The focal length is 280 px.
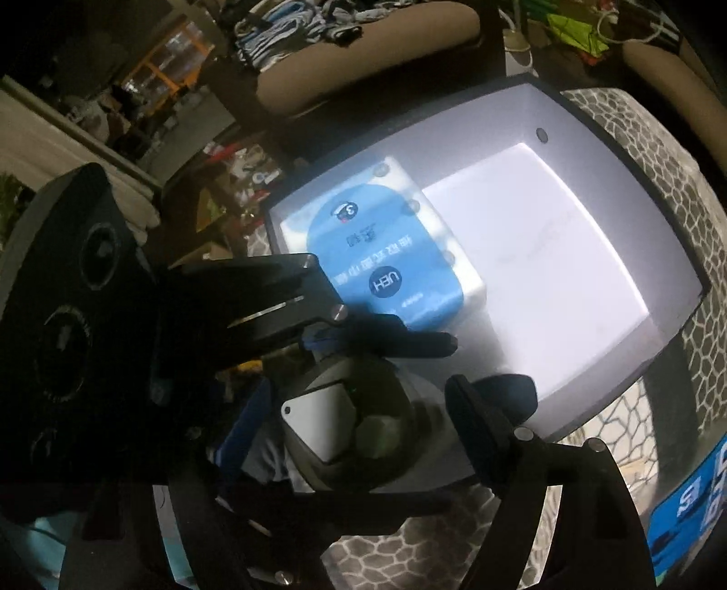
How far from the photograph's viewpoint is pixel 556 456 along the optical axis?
0.208ft

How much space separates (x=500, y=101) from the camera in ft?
0.73

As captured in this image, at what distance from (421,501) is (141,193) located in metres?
1.97

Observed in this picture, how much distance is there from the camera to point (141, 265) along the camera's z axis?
8.6 cm

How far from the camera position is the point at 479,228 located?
0.28 m

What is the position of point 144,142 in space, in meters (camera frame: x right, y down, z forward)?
(-2.440, -1.821, 2.119)

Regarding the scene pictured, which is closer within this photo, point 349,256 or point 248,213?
point 349,256

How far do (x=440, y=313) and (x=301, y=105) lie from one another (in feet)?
2.48

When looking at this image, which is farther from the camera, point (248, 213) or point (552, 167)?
point (248, 213)

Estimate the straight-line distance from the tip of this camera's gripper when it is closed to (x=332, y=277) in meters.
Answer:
0.11

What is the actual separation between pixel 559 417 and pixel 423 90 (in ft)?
3.08

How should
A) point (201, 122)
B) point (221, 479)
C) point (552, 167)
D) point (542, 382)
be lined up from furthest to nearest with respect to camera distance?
point (201, 122), point (552, 167), point (542, 382), point (221, 479)

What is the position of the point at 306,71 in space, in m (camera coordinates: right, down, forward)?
(-0.137, -0.620, 0.557)

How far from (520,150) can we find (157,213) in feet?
6.17

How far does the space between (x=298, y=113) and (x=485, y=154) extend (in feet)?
2.01

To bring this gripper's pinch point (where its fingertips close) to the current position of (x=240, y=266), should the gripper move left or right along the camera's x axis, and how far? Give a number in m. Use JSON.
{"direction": "left", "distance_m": 0.049}

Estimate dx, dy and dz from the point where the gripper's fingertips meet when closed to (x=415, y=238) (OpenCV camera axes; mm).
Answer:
(43, -84, 78)

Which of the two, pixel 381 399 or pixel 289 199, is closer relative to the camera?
pixel 381 399

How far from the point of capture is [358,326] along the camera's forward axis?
99 mm

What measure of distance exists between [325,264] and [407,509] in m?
0.19

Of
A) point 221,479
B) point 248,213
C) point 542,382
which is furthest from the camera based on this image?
point 248,213

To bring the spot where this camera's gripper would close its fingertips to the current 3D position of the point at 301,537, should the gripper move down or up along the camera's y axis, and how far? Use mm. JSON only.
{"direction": "down", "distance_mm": 35}

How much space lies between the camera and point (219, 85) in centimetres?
50.1

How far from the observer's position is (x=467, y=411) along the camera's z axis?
0.10 metres

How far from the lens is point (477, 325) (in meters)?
0.26

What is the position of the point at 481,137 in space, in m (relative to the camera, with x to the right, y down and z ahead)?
(0.152, -0.200, 0.275)

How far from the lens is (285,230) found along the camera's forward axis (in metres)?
0.26
